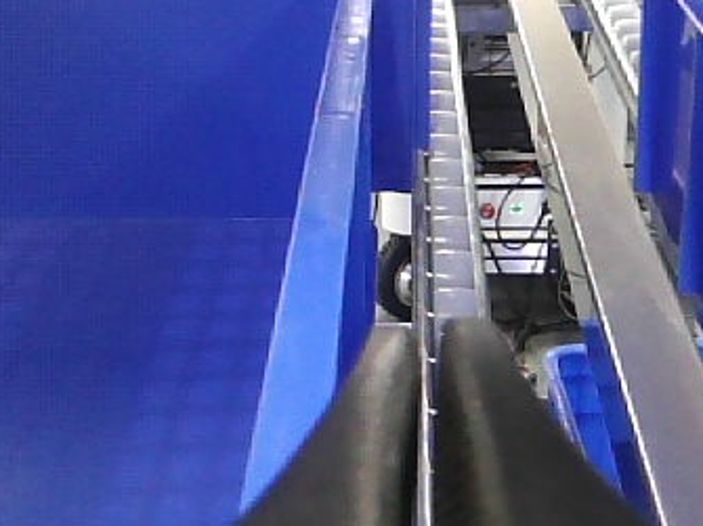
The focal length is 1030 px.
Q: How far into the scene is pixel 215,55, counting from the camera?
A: Its depth is about 53.0 cm.
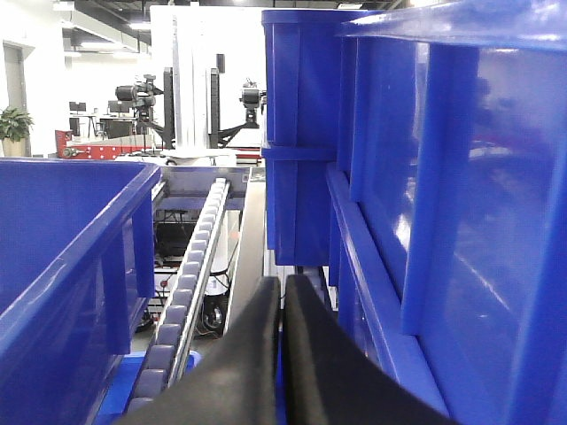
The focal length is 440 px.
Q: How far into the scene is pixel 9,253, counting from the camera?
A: Its depth is about 52.9 cm.
